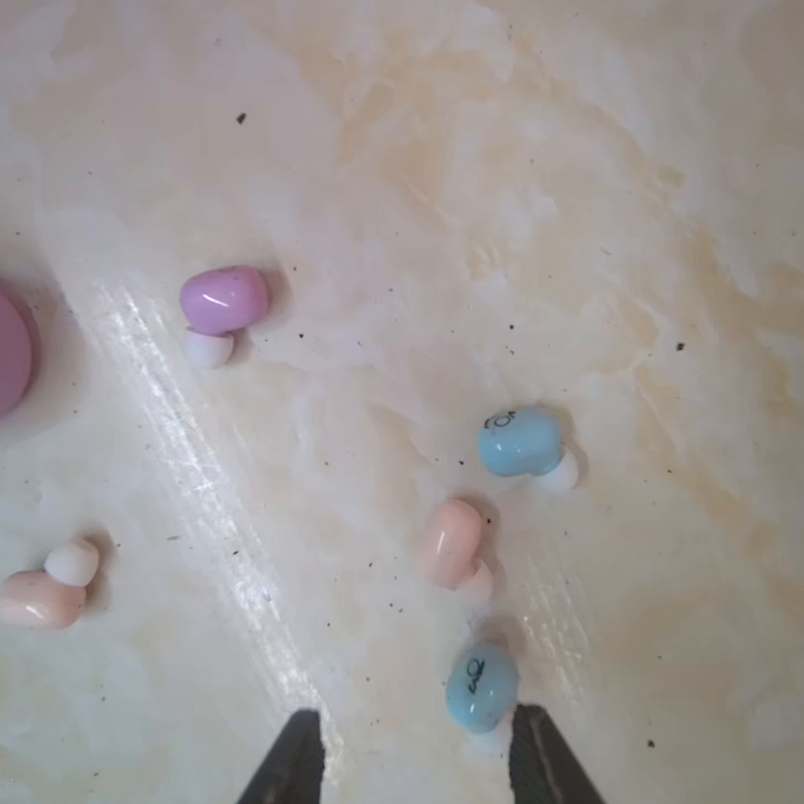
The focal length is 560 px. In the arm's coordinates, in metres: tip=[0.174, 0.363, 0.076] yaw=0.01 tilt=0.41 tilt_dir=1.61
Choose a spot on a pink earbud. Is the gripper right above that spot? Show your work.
Pink earbud: at (451, 540)
Where the gripper would land: (417, 605)
Offset right in the image: about 0.009 m
Offset up in the image: about 0.019 m
Image right, in the arm's axes = (cos(yaw), sin(yaw)) = (cos(0.01), sin(0.01)) = (1.000, 0.010)
Image up, in the arm's axes = (-sin(yaw), cos(yaw)) = (-0.010, 1.000)
Move = offset right * image right + offset up * image up = 0.009 * (1.000, 0.010) + 0.019 * (-0.010, 1.000) = (0.009, 0.019) m
Goal = tip + move = (0.174, 0.363) + (0.009, 0.019) = (0.183, 0.382) m
Distance to move = sqrt(0.009^2 + 0.019^2) = 0.021 m
Lined up (within 0.02 m)? 0.021 >= 0.02, so no
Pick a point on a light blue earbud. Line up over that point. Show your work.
Light blue earbud: at (480, 687)
Where the gripper would land: (417, 605)
Offset right in the image: about 0.017 m
Offset up in the image: about -0.015 m
Image right, in the arm's axes = (cos(yaw), sin(yaw)) = (cos(0.01), sin(0.01)) = (1.000, 0.010)
Image up, in the arm's axes = (-sin(yaw), cos(yaw)) = (-0.010, 1.000)
Move = offset right * image right + offset up * image up = 0.017 * (1.000, 0.010) + (-0.015) * (-0.010, 1.000) = (0.017, -0.015) m
Goal = tip + move = (0.174, 0.363) + (0.017, -0.015) = (0.191, 0.348) m
Distance to move = sqrt(0.017^2 + (-0.015)^2) = 0.023 m
Already lined up (within 0.02 m)? 0.023 >= 0.02, so no
